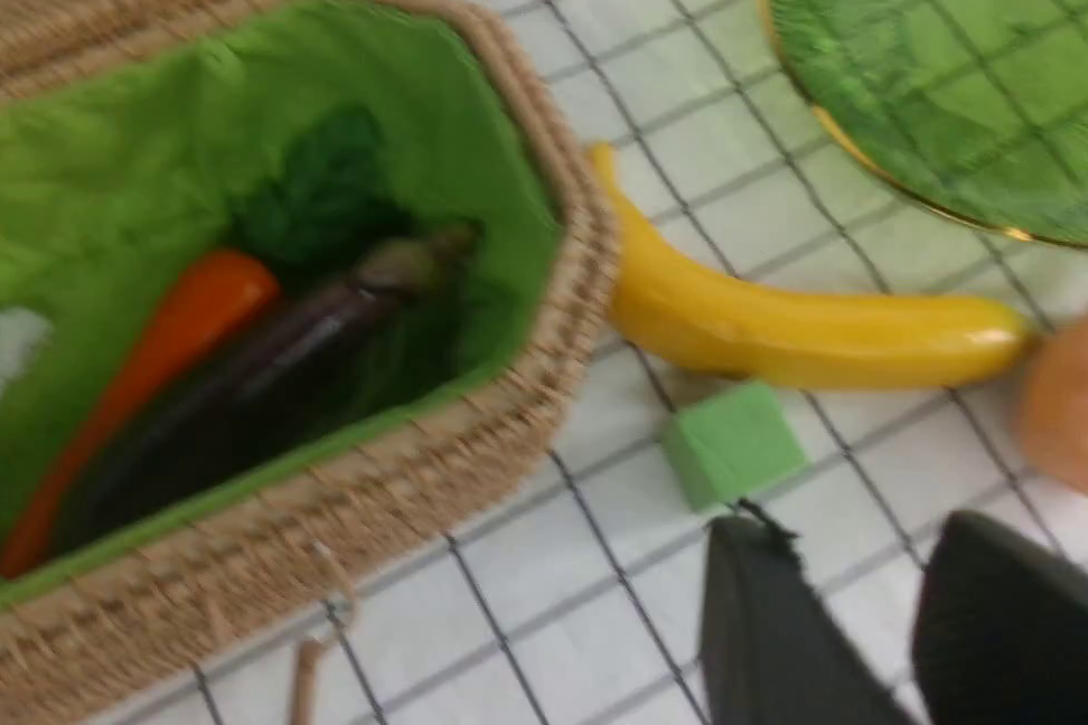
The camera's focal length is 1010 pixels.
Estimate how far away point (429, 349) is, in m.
0.34
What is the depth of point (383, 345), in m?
0.33
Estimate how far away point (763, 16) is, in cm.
43.1
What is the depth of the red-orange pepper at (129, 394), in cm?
32.6
